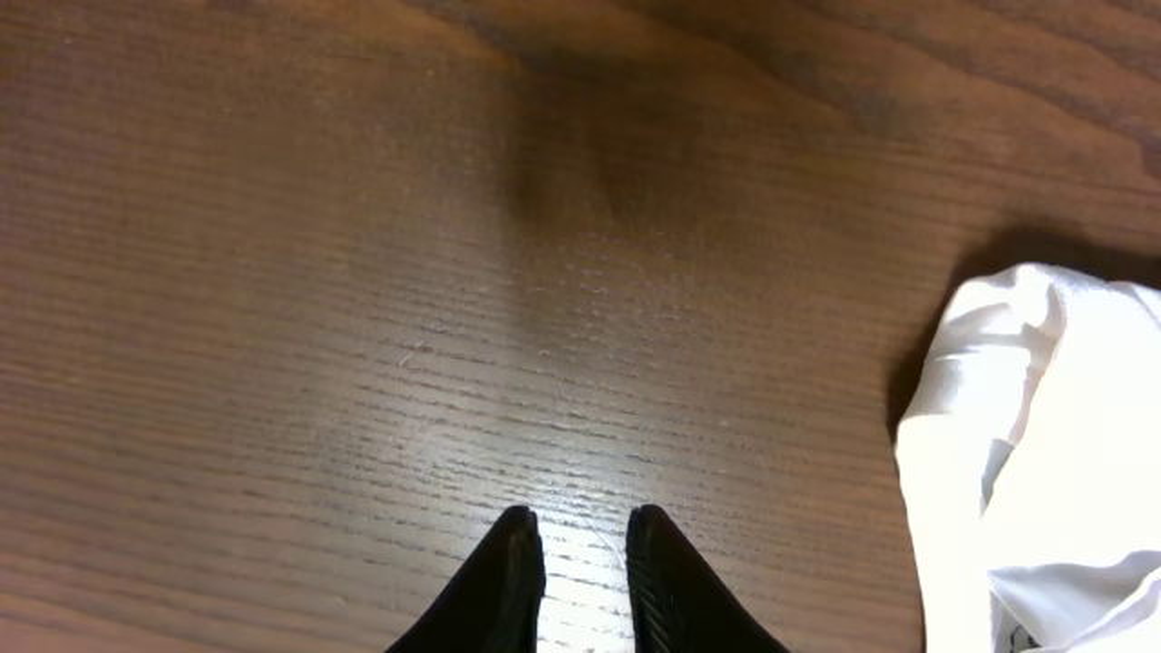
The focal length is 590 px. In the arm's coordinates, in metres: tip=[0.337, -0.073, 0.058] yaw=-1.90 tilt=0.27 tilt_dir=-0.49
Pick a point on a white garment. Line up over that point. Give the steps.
White garment: pixel (1029, 427)
Spot straight below the gripper: (571, 404)
Error right in the picture ≈ 0.118 m
Error up in the picture ≈ -0.001 m
Picture right, in the arm's axes = (cos(yaw), sin(yaw)) = (cos(-1.90), sin(-1.90)) = (-0.323, -0.946)
Picture up, in the arm's axes = (-sin(yaw), cos(yaw)) = (0.946, -0.323)
Move = error right × picture right + error up × picture up = 0.118 × (-0.323, -0.946) + (-0.001) × (0.946, -0.323) = (-0.039, -0.111) m
Goal = tip + move = (0.337, -0.073) + (-0.039, -0.111) = (0.298, -0.184) m
Distance to move = √((-0.039)² + (-0.111)²) = 0.118 m
Lined up to begin with (within 0.02 m)? 0.118 ≥ 0.02, so no
